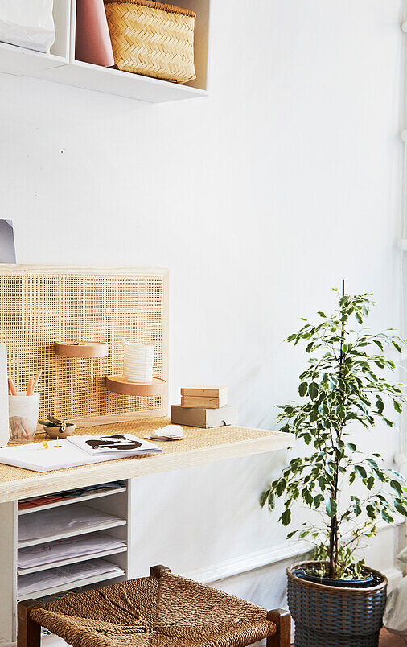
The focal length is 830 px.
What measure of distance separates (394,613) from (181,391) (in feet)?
3.51

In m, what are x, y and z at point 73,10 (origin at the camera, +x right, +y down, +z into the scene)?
(-0.29, -0.71, 1.86)

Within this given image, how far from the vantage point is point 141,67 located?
2.04 m

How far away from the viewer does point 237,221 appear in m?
2.63

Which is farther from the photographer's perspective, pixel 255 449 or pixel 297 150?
pixel 297 150

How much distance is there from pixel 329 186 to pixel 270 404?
32.2 inches

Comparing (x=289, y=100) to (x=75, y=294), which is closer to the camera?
(x=75, y=294)

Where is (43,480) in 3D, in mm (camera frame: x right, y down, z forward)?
(-295, 289, 1519)

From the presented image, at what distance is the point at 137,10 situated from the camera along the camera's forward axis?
200 centimetres

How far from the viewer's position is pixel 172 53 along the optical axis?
208 centimetres

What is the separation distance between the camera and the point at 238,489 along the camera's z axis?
268cm

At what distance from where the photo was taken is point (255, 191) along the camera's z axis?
2.69 meters

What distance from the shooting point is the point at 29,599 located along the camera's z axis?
1.71 meters

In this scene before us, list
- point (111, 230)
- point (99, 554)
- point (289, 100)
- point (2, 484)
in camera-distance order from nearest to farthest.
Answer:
point (2, 484), point (99, 554), point (111, 230), point (289, 100)

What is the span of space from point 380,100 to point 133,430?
1.77 meters

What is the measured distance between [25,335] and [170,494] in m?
0.74

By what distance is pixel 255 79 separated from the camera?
267 centimetres

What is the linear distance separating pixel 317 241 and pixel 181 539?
114cm

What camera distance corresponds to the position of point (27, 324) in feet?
6.60

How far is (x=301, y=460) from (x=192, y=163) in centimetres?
100

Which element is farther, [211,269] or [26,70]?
[211,269]

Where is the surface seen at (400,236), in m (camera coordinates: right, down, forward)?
(0.78, -0.35, 3.31)

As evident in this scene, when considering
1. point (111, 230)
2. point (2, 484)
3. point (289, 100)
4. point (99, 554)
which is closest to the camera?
point (2, 484)
